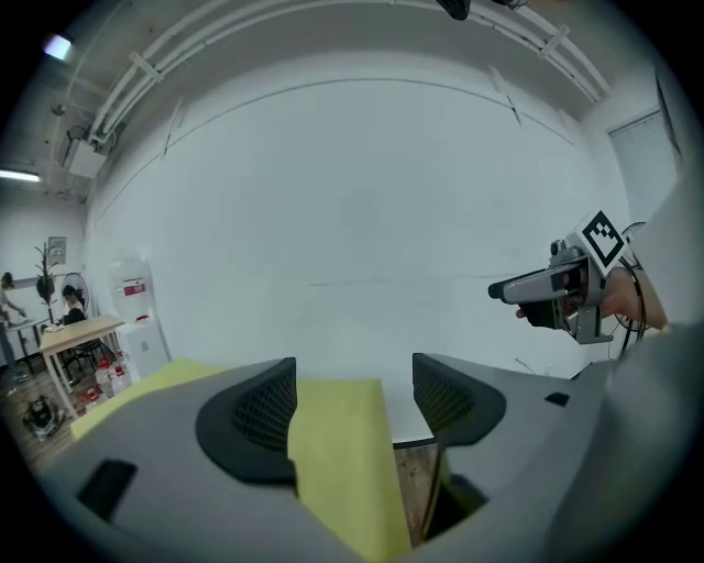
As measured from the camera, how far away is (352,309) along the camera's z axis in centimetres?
67.3

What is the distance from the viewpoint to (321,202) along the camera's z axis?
63.8 centimetres

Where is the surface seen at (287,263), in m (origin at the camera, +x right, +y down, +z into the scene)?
(-0.280, -0.064, 0.672)

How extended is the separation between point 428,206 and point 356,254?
0.357 metres

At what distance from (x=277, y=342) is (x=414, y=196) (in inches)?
34.83

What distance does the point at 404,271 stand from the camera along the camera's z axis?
25.41 inches

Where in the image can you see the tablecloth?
(340,462)

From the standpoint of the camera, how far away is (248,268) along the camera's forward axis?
685 millimetres

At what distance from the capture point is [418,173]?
602 millimetres

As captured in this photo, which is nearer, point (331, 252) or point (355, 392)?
point (355, 392)

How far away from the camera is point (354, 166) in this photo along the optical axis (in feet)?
2.015

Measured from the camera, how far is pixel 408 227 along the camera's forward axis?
0.628 m

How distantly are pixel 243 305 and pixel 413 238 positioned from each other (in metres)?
0.821

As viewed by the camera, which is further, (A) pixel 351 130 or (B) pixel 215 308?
(B) pixel 215 308

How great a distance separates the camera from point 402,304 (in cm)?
65.8

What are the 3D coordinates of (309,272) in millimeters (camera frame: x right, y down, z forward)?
(-182, -26, 670)

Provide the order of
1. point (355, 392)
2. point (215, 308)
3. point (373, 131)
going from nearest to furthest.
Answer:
point (355, 392) → point (373, 131) → point (215, 308)

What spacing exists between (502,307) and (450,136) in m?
0.843
